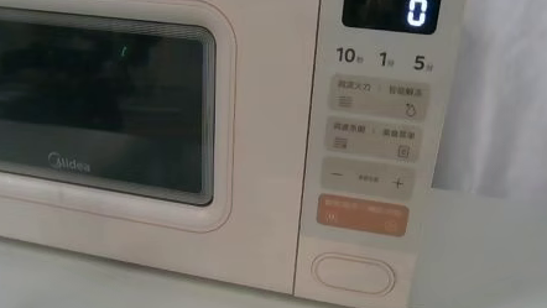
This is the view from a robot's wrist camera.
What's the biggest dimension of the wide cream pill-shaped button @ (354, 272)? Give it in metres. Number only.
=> 0.056
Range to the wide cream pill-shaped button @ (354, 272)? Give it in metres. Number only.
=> 0.336
